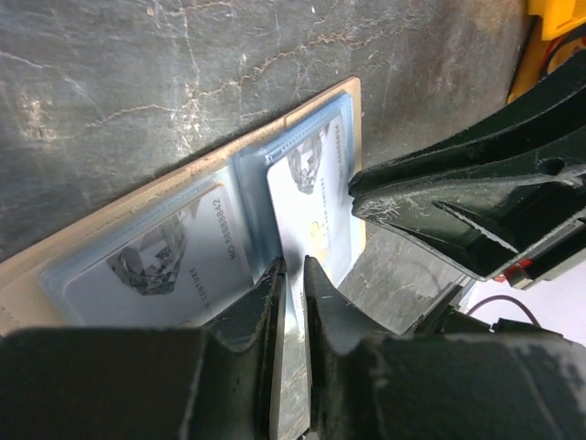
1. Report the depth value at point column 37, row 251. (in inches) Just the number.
3
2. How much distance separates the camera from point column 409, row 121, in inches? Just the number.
9
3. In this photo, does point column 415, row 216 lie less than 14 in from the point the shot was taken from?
Yes.
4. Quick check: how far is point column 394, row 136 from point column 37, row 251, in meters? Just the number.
0.19
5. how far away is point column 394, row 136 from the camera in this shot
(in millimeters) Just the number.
223
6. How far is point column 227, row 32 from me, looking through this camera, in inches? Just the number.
4
